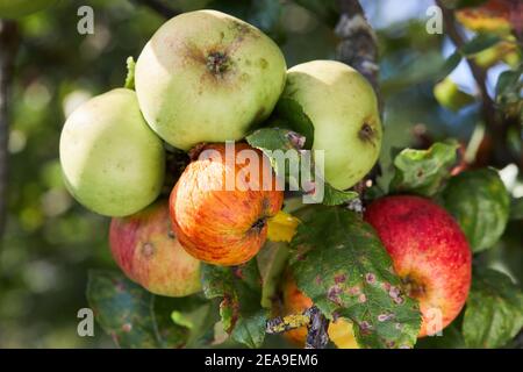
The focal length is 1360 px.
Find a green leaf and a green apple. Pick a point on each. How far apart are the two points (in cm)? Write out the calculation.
Green leaf: at (352, 277), depth ≈ 64.1 cm
Green apple: at (207, 78), depth ≈ 63.1 cm
Offset in the image plane ≈ 11.6 cm
Depth offset = 64.1 − 63.1 = 1.0 cm
Distance = √(offset in the image plane² + depth offset²) = √(11.6² + 1.0²) = 11.6 cm
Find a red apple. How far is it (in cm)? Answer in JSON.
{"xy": [425, 256], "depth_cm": 68.7}
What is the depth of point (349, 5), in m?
0.761
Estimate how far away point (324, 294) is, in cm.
63.7
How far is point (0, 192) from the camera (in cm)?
85.7
